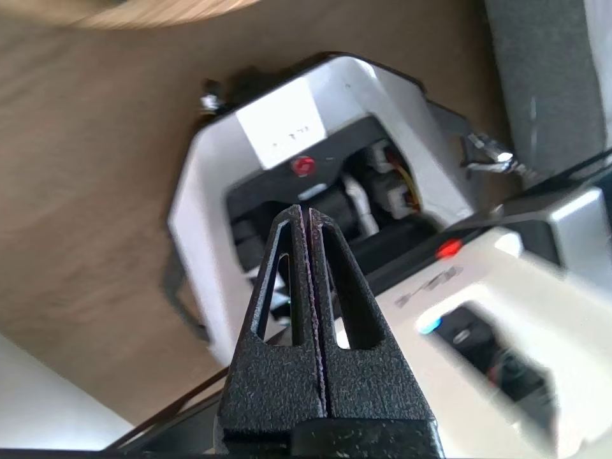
What's the depth of point (x=112, y=365) in this frame? Answer: Its depth is about 99.8 cm.
Where along the depth axis is point (x=218, y=27), counting from the camera? Answer: Looks like 74.4 cm.
depth check: point (x=386, y=98) beyond point (x=370, y=37)? Yes or no? Answer: No.
Point (x=25, y=271): how much farther than point (x=279, y=122)? Answer: Roughly 23.1 cm farther from the camera.
I'm wondering how far point (x=279, y=122) is from point (x=317, y=169). Answer: That's roughly 10.3 cm.
Compute the depth of point (x=317, y=169) in camera coordinates. Answer: I'd estimate 65.6 cm.
